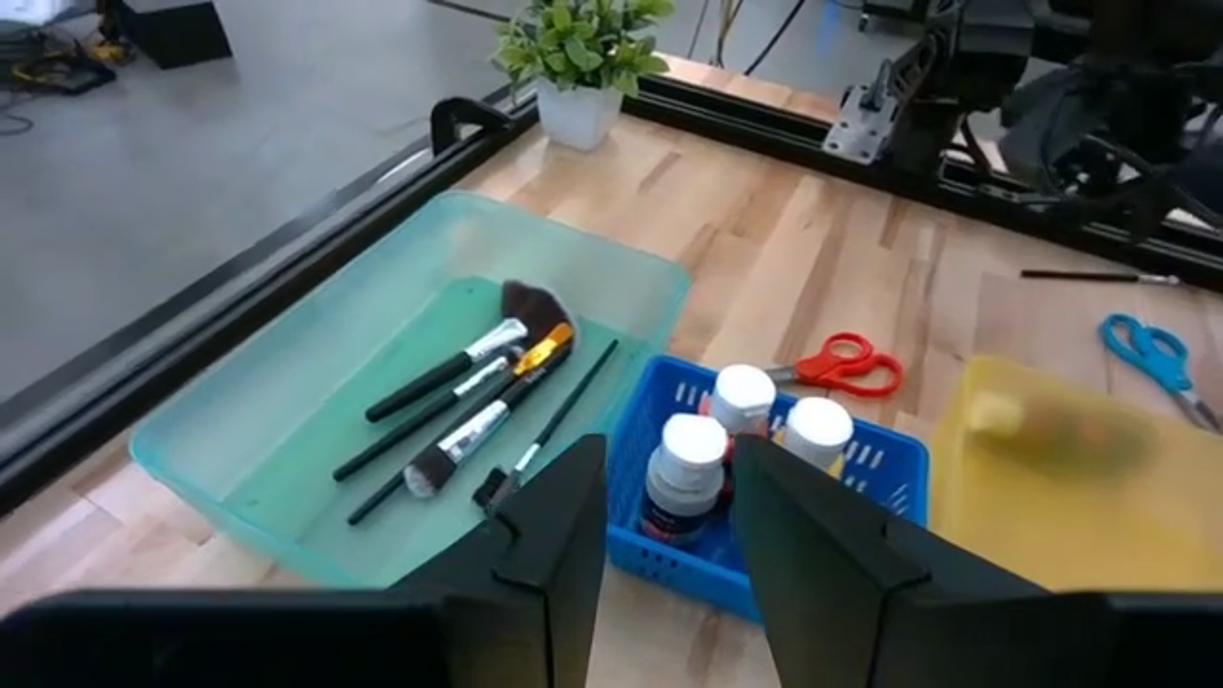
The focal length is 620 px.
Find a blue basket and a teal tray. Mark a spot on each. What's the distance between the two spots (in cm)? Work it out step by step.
Blue basket: pixel (702, 572), depth ≈ 26.9 cm
Teal tray: pixel (243, 442), depth ≈ 33.6 cm
Gap in the image plane ≈ 24.6 cm
Depth gap = 33.6 − 26.9 = 6.7 cm
Straight-line distance = √(gap in the image plane² + depth gap²) = √(24.6² + 6.7²) = 25.5 cm
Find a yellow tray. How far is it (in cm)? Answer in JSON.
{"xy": [1076, 486], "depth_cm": 37.6}
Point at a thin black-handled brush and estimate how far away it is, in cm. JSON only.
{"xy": [490, 488], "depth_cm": 33.9}
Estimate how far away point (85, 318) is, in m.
1.57
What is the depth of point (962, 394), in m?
0.35
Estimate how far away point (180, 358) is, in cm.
36.8
